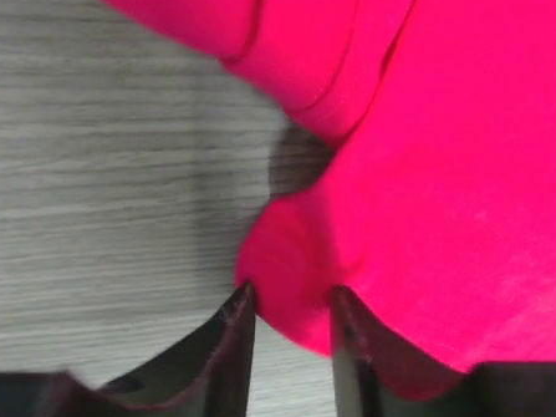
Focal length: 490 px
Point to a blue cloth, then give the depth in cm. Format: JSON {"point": null, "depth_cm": null}
what is distance of the red cloth at column 504, row 158 to the camera
I need it in cm. Format: JSON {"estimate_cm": 14.6}
dist the spot at column 388, row 228 to the spot at column 271, row 235 in cm? Format: JSON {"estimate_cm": 3.6}
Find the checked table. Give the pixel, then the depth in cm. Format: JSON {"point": null, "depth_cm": null}
